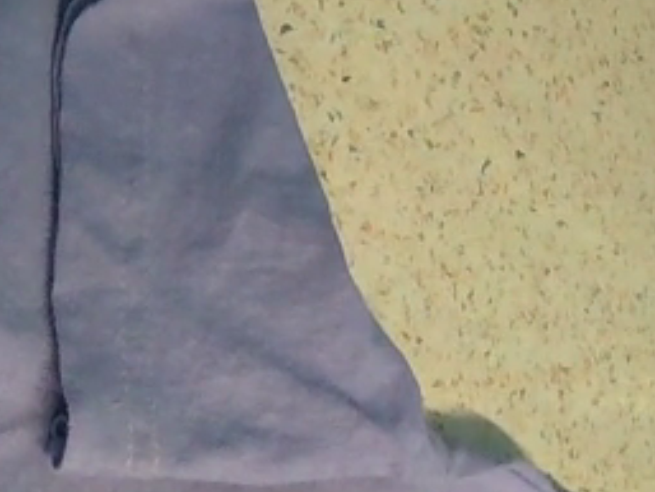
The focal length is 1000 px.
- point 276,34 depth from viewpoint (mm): 254
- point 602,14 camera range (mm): 370
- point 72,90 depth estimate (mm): 208
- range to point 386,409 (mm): 269
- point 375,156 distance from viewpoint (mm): 277
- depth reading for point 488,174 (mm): 312
